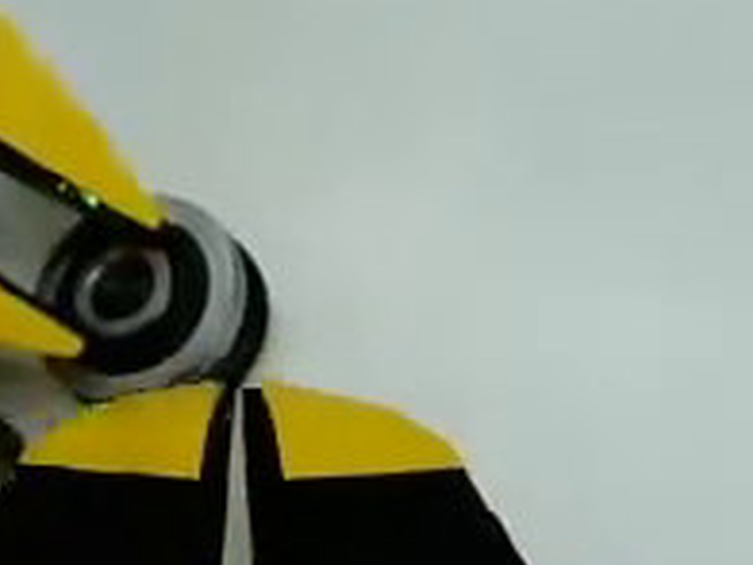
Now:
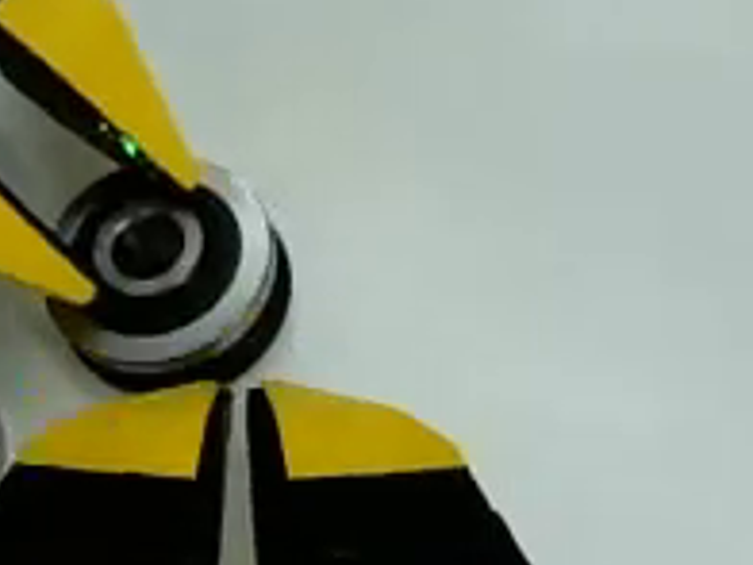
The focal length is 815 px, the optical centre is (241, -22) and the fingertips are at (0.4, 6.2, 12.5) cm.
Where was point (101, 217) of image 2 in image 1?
[77, 267]
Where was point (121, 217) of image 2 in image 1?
[94, 264]
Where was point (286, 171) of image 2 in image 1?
[245, 187]
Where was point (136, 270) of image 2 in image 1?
[116, 312]
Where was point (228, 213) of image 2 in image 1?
[193, 243]
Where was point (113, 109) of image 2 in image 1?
[66, 169]
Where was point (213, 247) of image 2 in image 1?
[182, 278]
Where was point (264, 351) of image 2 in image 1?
[255, 357]
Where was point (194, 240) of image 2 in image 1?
[163, 274]
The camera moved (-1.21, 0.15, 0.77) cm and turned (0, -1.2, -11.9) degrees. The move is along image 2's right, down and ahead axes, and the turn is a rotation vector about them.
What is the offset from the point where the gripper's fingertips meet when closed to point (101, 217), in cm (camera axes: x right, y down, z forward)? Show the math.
In image 1: (77, 267)
Lens distortion: too large to triangulate
Depth: about 14.0 cm
Right of the camera: about -2.5 cm
Down from the camera: about 4.3 cm
Offset = (right, down, depth) - fingertips = (-2.5, 4.3, 14.0) - (0.4, 6.2, 12.5) = (-2.9, -1.9, 1.5) cm
Between the fingers? no
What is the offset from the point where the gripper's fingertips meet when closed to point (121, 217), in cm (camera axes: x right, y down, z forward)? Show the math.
In image 1: (94, 264)
Lens distortion: too large to triangulate
Depth: about 13.9 cm
Right of the camera = (x - centre x) * depth / focal length = (121 - 241) * 13.9 / 815 = -2.0 cm
Down from the camera = (y - centre y) * depth / focal length = (217 - (-22)) * 13.9 / 815 = 4.1 cm
Offset = (right, down, depth) - fingertips = (-2.0, 4.1, 13.9) - (0.4, 6.2, 12.5) = (-2.4, -2.1, 1.4) cm
Between the fingers? no
